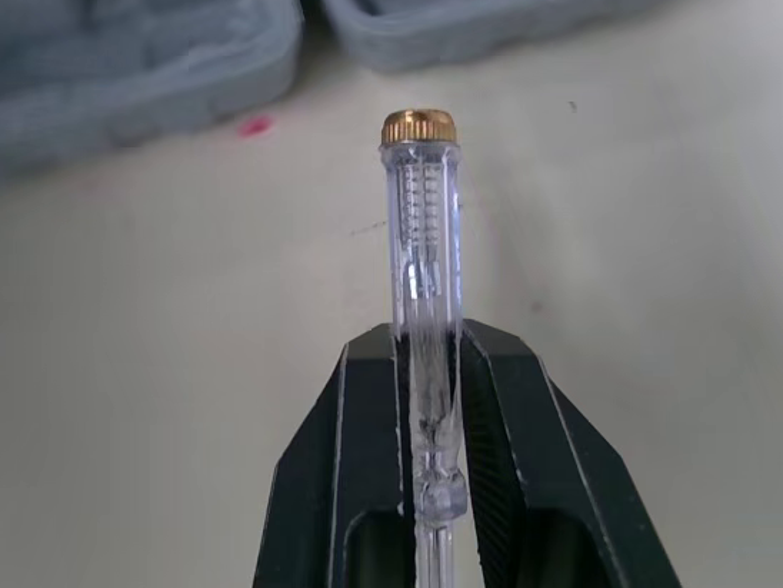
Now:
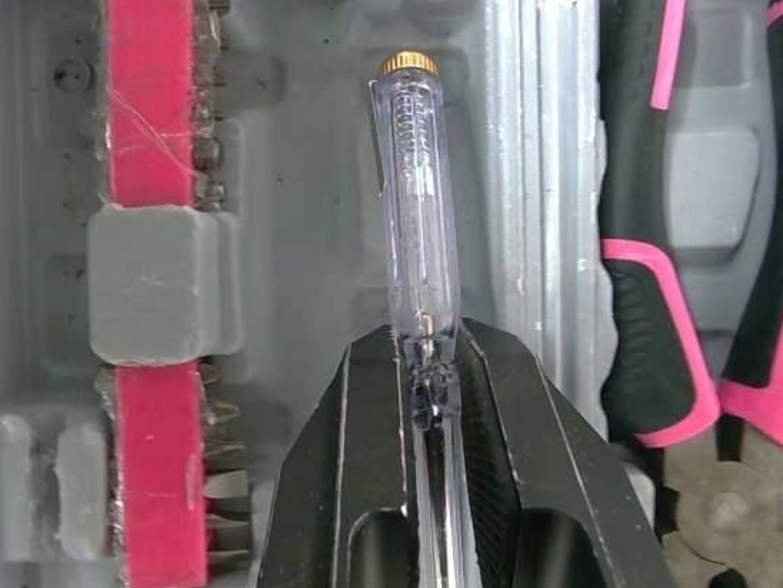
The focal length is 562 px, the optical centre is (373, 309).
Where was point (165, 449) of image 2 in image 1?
out of view
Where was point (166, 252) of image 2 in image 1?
out of view
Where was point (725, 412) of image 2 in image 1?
out of view
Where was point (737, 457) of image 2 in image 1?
out of view
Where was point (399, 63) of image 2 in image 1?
moved
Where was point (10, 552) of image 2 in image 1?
out of view
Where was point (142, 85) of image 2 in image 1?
out of view
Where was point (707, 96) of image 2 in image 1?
out of view
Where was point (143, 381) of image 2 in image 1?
out of view
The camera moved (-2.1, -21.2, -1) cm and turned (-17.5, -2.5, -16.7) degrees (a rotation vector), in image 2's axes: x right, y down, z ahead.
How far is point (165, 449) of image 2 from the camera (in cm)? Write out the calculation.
Same point in image 1: out of view, so can't triangulate
Depth ≈ 10.5 cm
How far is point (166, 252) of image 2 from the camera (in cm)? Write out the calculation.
Same point in image 1: out of view, so can't triangulate
Depth ≈ 10.2 cm
